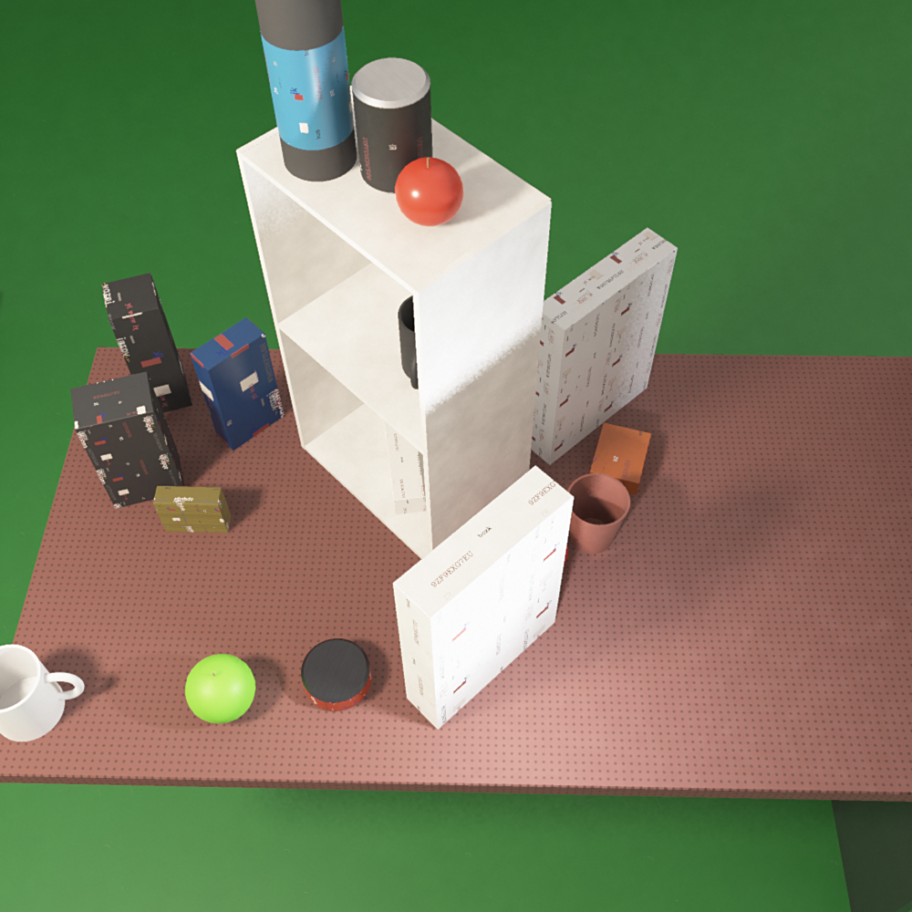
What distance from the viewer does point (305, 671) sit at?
4.269 feet

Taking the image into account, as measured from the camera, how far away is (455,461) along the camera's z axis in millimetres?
1262

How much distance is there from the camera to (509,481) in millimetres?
1417

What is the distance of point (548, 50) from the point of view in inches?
132.15

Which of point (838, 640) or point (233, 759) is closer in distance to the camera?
point (233, 759)

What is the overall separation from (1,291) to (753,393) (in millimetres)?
2048

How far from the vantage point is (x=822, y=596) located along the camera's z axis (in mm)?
1392

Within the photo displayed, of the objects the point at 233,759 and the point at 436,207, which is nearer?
the point at 436,207

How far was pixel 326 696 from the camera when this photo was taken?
1283 millimetres

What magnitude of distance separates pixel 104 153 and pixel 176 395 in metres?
1.832

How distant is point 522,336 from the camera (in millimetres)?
1187

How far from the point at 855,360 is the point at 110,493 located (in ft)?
3.651

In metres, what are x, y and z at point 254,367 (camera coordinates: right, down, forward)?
(-0.275, -0.122, 1.451)

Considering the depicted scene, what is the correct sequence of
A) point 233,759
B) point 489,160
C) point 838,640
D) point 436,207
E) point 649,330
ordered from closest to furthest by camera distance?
point 436,207, point 489,160, point 233,759, point 838,640, point 649,330

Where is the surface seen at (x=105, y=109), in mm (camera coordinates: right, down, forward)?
(-1059, -1045, 3206)

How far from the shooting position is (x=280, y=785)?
4.178 feet

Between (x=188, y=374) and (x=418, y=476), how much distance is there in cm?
42.2

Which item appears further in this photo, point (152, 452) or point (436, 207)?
point (152, 452)

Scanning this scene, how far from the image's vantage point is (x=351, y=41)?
3394 millimetres

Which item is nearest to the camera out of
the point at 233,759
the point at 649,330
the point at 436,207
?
the point at 436,207

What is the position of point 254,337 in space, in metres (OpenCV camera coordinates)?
(-0.268, -0.158, 1.417)

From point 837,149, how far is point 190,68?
6.489ft

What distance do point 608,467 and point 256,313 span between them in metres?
1.491
